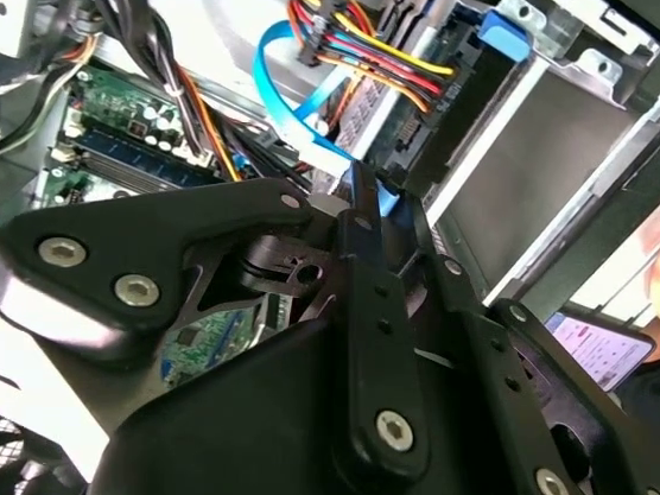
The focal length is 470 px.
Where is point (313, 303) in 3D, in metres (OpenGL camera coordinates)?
(-0.004, -0.013, -0.112)

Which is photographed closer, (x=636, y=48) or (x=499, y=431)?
(x=499, y=431)

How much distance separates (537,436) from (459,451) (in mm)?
13

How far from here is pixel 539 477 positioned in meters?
0.07

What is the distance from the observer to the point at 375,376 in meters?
0.07

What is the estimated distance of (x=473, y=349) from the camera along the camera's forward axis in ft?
0.30

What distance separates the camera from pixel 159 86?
245 mm

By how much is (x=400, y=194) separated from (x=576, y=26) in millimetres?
82

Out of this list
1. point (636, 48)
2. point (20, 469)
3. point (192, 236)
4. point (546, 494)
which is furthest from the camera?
point (20, 469)

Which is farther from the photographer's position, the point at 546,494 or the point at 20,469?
the point at 20,469

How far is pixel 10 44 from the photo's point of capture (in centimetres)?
14.4

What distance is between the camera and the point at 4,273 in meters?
0.07

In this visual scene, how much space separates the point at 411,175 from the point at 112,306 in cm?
13.6

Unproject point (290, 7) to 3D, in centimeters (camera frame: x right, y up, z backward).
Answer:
(-1.4, 8.4, -16.2)

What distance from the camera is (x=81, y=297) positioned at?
66mm

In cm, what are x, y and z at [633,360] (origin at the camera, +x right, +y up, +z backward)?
(29.7, -11.0, -45.0)

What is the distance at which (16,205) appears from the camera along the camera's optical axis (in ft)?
1.05

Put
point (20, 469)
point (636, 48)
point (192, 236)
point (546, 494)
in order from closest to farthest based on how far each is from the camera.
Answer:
point (546, 494) → point (192, 236) → point (636, 48) → point (20, 469)

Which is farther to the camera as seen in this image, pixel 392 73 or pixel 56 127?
pixel 56 127

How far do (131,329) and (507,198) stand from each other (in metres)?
0.23

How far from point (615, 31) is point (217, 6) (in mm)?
230

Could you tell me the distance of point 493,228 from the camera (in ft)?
0.84

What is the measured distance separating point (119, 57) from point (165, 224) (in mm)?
254
